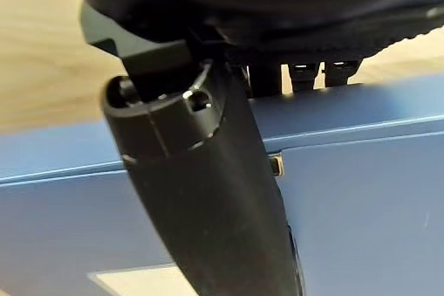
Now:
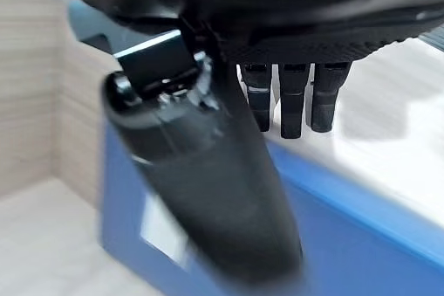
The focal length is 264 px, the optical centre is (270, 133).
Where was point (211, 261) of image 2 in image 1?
on the gripper
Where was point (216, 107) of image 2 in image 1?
moved
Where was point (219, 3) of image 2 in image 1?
on the gripper
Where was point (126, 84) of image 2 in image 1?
on the gripper
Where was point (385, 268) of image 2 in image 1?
out of view
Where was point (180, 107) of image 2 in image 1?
moved
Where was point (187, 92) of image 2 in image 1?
moved
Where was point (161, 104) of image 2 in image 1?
moved
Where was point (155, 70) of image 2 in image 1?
on the gripper
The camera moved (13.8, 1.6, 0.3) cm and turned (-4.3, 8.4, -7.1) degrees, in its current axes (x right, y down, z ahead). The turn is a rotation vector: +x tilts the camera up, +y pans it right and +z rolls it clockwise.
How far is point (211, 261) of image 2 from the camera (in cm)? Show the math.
Same point in image 1: it moves with the camera, so can't triangulate
Depth ~ 7.3 cm
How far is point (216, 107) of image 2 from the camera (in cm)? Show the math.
Same point in image 1: it moved, so can't triangulate
Depth ~ 5.6 cm
